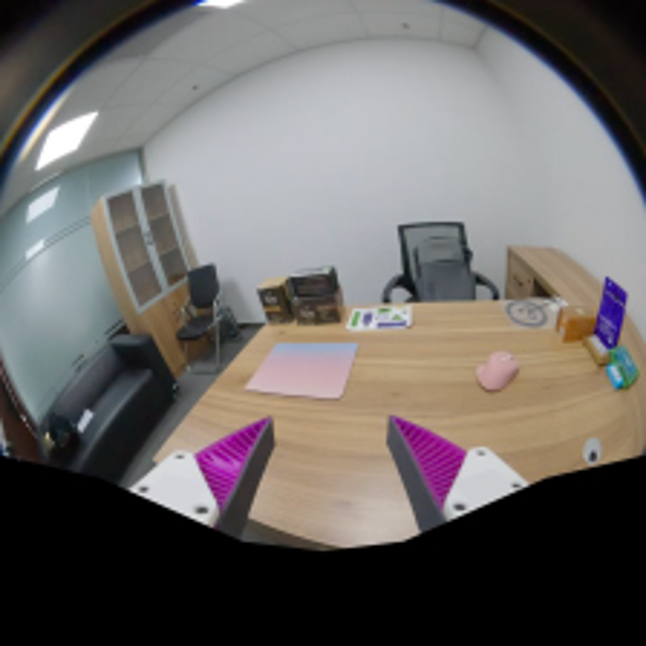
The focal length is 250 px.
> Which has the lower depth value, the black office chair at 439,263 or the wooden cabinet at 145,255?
black office chair
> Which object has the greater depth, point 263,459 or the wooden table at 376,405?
wooden table at 376,405
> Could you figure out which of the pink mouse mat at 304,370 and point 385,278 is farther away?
point 385,278
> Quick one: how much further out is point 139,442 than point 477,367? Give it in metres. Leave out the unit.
0.81
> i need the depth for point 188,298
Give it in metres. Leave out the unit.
2.30
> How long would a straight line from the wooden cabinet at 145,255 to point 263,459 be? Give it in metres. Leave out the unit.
2.36
